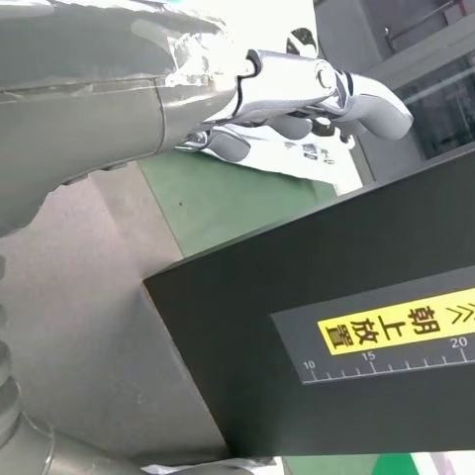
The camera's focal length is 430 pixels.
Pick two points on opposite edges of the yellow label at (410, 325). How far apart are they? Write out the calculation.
Physical size: about 1.8 cm
Opposite edges: (406, 303), (414, 341)
Size in pixels = sqrt((414 - 406)^2 + (341 - 303)^2) = 39 px
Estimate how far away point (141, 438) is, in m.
0.230
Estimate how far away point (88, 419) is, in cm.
21.2
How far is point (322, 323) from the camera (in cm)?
21.1
